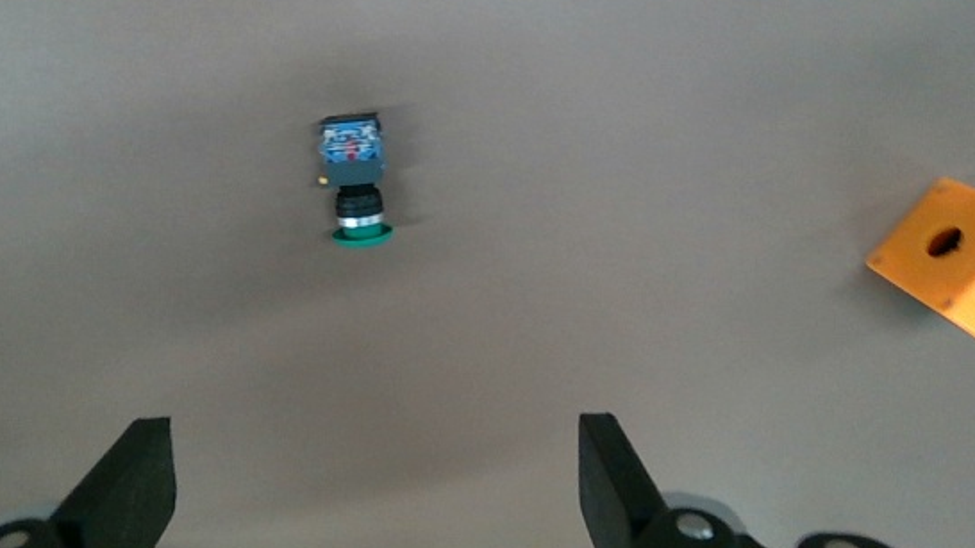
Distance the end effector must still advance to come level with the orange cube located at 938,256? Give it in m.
About 0.246 m

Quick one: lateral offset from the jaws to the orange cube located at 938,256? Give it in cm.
32.5 cm right

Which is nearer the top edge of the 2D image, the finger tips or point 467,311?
Point 467,311

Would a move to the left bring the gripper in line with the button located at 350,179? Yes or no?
Yes

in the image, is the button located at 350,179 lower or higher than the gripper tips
Higher

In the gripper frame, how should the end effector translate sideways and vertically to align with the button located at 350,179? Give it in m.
0.029 m left, 0.029 m up

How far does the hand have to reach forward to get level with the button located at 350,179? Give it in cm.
About 24.8 cm

